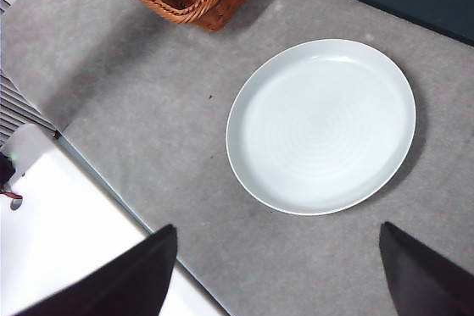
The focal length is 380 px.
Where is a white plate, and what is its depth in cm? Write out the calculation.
Location: (320, 125)
Edges: (233, 170), (408, 83)
Apparent size = sqrt((408 - 233)^2 + (170 - 83)^2) = 195 px
Actual size ≈ 18.5 cm
Depth = focal length * actual size / apparent size = 380 * 18.5 / 195 = 36.1 cm
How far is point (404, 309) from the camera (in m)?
0.104
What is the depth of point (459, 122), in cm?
33.9
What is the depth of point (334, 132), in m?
0.372
